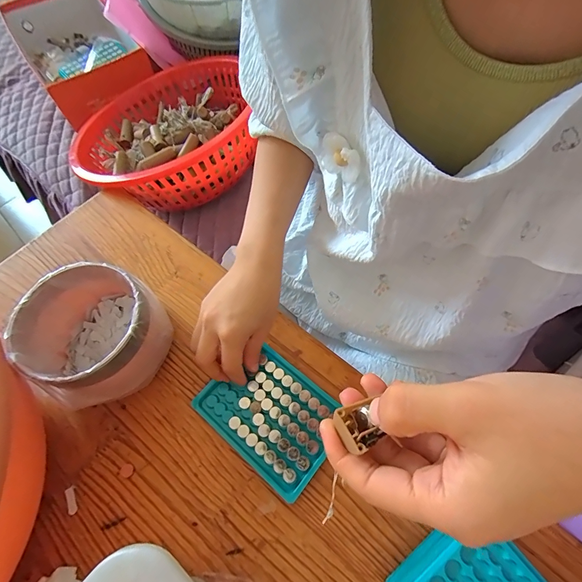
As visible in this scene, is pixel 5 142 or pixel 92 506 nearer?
pixel 92 506

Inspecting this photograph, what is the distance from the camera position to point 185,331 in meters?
0.393

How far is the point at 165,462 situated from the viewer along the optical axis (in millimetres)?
325

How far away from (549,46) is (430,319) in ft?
0.695

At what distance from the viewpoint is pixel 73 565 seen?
28.9 cm

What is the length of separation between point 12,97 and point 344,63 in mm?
867

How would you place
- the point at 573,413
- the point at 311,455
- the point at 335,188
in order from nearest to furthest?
the point at 573,413 → the point at 335,188 → the point at 311,455

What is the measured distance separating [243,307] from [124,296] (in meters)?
0.154

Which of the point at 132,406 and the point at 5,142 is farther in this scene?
the point at 5,142

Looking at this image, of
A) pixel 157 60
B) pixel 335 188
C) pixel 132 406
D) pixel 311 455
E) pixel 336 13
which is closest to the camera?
pixel 336 13

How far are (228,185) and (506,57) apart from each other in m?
0.422

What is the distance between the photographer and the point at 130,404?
1.144 ft

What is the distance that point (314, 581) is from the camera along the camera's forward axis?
0.279m

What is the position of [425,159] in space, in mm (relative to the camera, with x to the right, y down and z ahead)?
(74, -72, 189)

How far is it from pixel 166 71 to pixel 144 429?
24.39 inches

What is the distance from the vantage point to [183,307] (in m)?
0.403

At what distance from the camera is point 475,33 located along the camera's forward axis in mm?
191

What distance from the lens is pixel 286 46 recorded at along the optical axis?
21.8cm

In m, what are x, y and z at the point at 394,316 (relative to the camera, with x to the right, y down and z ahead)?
(0.105, 0.026, 0.348)

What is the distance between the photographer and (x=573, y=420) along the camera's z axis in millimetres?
118

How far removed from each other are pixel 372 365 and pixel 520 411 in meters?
0.271

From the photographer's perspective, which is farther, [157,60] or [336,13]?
[157,60]

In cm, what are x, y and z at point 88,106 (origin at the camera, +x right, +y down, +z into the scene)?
(-37.3, -33.9, 63.0)
